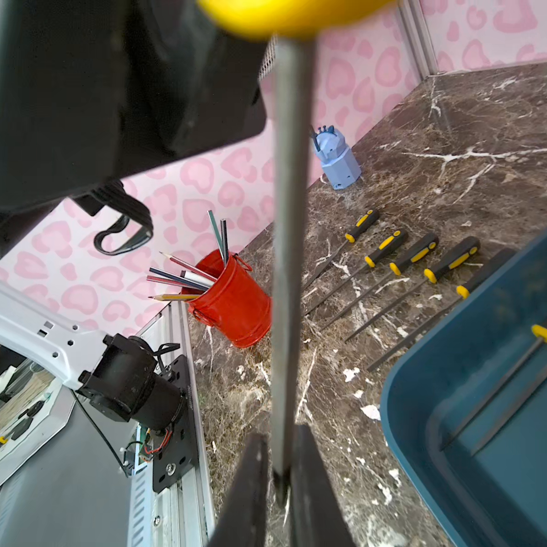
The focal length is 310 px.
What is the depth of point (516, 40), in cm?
51.2
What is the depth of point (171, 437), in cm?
43.2
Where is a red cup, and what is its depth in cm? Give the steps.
Location: (233, 307)
Edge pixels: (208, 325), (251, 277)
Apparent size = sqrt((251 - 208)^2 + (325 - 277)^2) = 64 px
True size: about 8.8 cm
Distance from the camera = focal length * true size / apparent size = 310 * 8.8 / 64 = 42.6 cm
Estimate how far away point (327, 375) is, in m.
0.354
